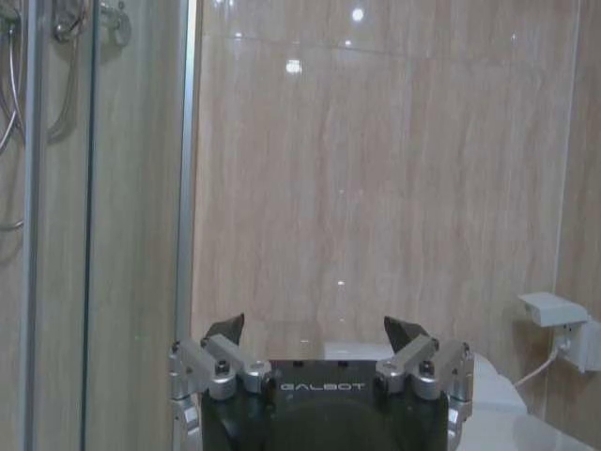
<question>distance from camera to the spot at pixel x=408, y=47, in centimeters? Number only.</question>
<answer>84.4</answer>
<question>More than 40 cm between the camera and the spot at pixel x=162, y=272?</question>
<answer>Yes.</answer>
<question>I'd like the distance from the camera to the spot at pixel x=269, y=100. [centimeters] Number only.</question>
<answer>84.9</answer>
<question>Okay, the spot at pixel x=25, y=343 versus the spot at pixel x=582, y=112: which one's closer to the camera?</question>
<answer>spot at pixel x=25, y=343</answer>
